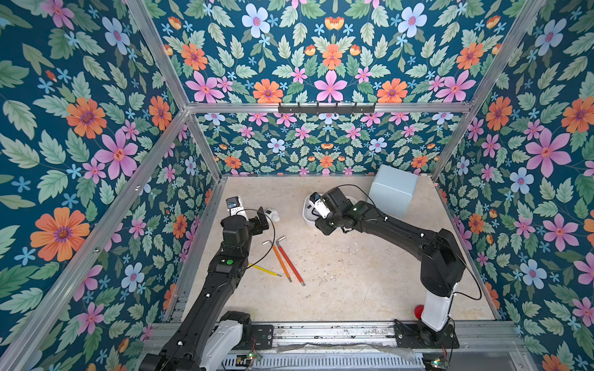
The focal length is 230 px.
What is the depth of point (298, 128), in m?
1.047
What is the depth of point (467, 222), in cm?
100.4
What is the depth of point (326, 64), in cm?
82.8
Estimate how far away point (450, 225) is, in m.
1.034
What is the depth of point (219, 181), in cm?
124.2
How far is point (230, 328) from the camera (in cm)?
61.1
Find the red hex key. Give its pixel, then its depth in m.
(278, 241), 0.977 m
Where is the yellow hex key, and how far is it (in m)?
(265, 271), 0.898 m
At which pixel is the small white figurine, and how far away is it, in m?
(274, 216), 1.018 m
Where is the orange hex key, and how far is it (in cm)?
(280, 259), 92.7 cm
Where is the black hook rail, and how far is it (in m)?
(299, 110), 0.940 m
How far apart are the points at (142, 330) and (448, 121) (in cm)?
142.8
